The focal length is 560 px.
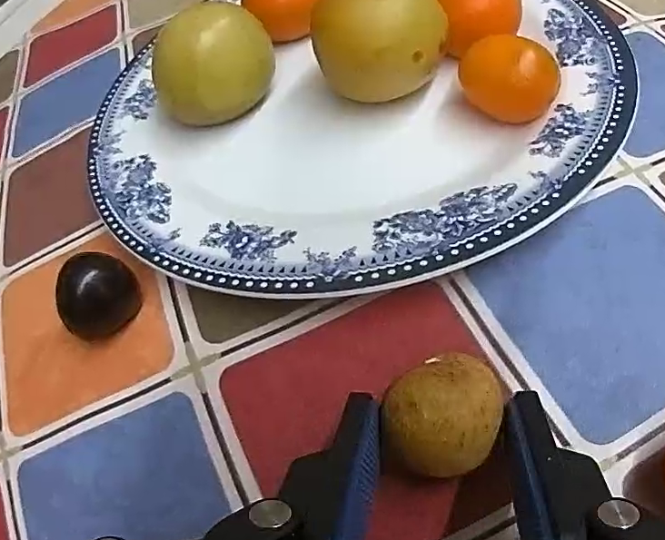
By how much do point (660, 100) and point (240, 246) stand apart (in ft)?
0.537

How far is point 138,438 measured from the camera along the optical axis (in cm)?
14.7

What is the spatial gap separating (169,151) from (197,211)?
40 mm

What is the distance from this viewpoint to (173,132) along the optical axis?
21.3cm

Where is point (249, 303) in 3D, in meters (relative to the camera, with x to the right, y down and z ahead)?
(-0.025, 0.010, 0.165)

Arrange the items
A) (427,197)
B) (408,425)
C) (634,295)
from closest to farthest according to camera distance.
(408,425) < (634,295) < (427,197)

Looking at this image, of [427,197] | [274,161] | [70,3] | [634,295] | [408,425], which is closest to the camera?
[408,425]

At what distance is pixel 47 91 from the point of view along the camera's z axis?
0.278 meters

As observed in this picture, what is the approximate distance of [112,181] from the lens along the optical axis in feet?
0.638

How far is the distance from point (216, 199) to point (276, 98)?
0.056 m

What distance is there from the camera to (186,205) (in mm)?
183

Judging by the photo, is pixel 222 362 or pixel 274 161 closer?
pixel 222 362

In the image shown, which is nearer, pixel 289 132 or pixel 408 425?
pixel 408 425

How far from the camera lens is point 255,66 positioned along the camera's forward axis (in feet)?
0.646

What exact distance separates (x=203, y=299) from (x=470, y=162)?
9.4 centimetres

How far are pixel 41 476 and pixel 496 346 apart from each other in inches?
5.50

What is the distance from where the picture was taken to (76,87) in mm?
271

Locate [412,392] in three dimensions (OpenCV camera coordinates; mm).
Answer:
(16, 26, 115)

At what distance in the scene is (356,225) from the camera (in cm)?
16.3

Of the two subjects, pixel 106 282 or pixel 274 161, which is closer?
pixel 106 282

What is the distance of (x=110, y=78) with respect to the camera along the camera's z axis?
0.267 metres

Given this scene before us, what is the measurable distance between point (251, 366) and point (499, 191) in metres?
0.086

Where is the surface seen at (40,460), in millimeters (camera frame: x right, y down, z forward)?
(-93, 57, 149)
